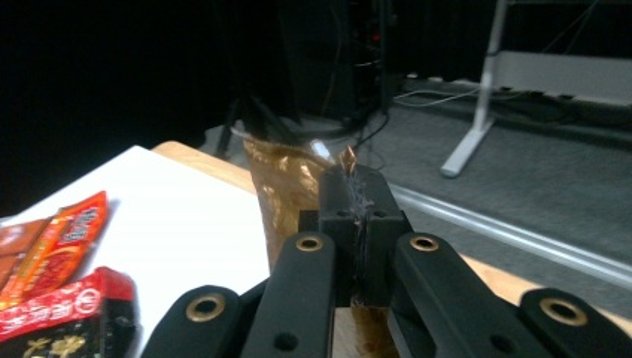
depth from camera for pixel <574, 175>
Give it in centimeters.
127.4

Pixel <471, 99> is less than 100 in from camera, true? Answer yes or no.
Yes

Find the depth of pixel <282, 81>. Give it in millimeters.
1559

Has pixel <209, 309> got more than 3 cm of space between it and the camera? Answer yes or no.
Yes

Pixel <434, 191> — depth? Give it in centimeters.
131.7

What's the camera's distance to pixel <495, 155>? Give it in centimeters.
142.6

